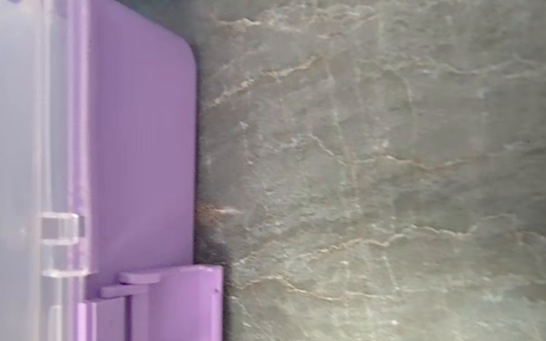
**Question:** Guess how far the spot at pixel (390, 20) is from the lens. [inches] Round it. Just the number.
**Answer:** 7

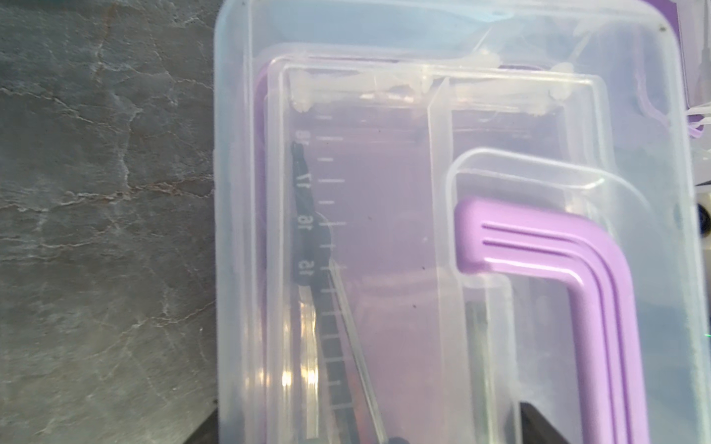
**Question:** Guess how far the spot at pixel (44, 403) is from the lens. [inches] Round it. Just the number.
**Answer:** 6

